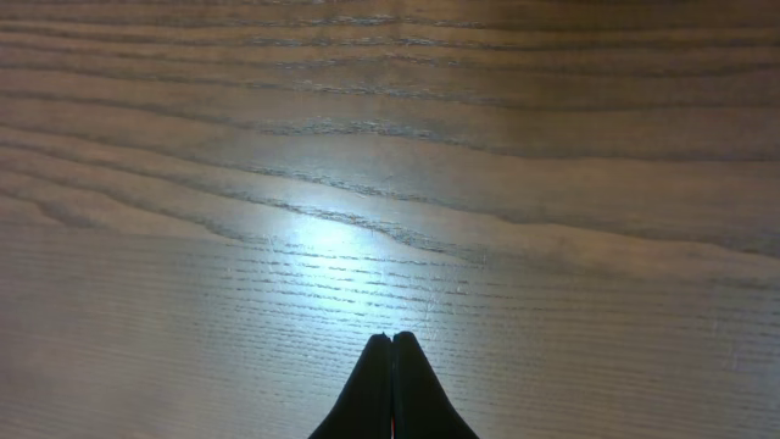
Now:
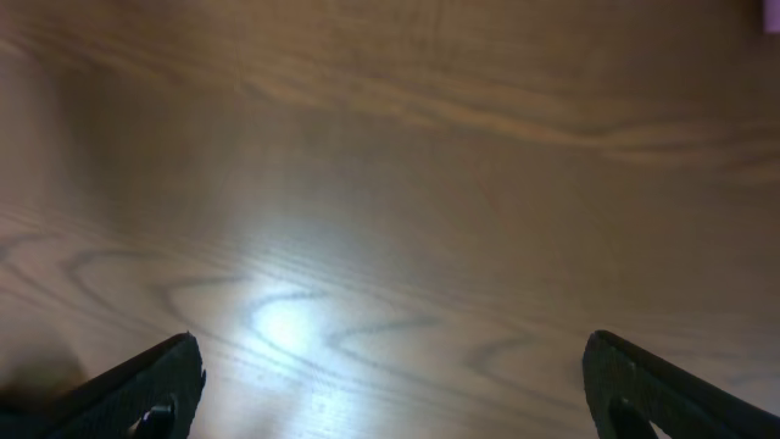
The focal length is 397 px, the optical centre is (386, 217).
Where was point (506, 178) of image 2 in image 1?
[600, 344]
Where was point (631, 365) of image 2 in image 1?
on the gripper
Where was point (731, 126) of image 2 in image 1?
out of view
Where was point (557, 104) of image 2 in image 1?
[746, 182]
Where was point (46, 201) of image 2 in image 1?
out of view
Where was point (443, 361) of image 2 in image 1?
out of view
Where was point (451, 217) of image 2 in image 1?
[488, 407]
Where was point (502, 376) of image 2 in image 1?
out of view
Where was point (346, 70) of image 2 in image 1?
[211, 155]
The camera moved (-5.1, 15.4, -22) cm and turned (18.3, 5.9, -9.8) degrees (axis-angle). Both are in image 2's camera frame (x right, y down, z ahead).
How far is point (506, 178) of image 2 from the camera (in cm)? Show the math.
In image 1: (600, 344)
Lens distortion: small
Without the rotation = (600, 344) rotated by (-18.3, -5.9, 9.8) degrees = (545, 533)
Disparity in y = 533 − 178 = 355 px
Pixels from centre = 533 − 217 = 316 px
Depth = (focal length × move down − pixels from centre × move ahead) / disparity = (397 × 15.4 − 316 × (-22)) / 355 = (6113.8 − (-6952)) / 355 = 13065.8 / 355 = 36.8 cm
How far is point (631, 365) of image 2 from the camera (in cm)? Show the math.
In image 1: it moves with the camera, so can't triangulate
Estimated depth ≈ 7.7 cm
